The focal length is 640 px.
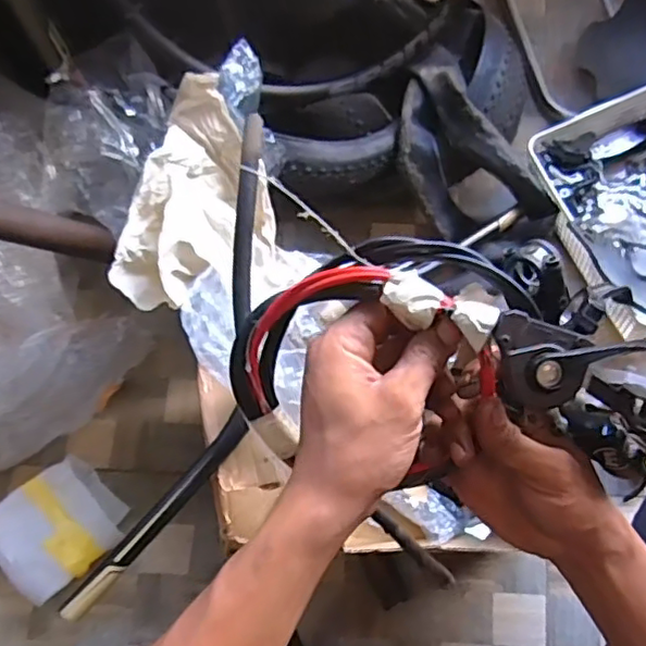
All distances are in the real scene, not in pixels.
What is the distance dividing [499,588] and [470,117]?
0.631m

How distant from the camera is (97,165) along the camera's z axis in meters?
0.887

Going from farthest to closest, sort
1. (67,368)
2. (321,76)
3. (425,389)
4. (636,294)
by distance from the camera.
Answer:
(321,76) → (67,368) → (636,294) → (425,389)

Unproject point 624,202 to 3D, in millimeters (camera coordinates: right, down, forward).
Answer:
(444, -173, 921)

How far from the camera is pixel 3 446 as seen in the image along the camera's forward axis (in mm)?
861

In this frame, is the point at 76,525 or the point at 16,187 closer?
the point at 76,525

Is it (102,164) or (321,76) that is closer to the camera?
(102,164)

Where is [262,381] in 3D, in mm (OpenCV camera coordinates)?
(-34, 37, 388)

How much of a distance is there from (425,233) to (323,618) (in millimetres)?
570

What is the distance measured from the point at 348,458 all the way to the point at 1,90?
0.931m

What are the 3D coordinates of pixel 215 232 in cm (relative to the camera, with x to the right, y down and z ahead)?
(-10.9, -9.1, 74.1)

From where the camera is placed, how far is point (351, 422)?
12.43 inches

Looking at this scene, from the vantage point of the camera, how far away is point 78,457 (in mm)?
906

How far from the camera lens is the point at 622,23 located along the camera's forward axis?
1.053m

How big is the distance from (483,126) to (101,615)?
817mm

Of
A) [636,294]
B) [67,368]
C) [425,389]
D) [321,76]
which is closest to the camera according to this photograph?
[425,389]

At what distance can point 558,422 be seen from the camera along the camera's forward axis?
1.178 feet

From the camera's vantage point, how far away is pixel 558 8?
3.668 ft

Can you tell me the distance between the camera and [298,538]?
309 millimetres

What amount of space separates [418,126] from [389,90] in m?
0.141

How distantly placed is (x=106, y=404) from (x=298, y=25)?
0.588 meters

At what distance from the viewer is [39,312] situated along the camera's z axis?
92.4 centimetres

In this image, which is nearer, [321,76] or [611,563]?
[611,563]
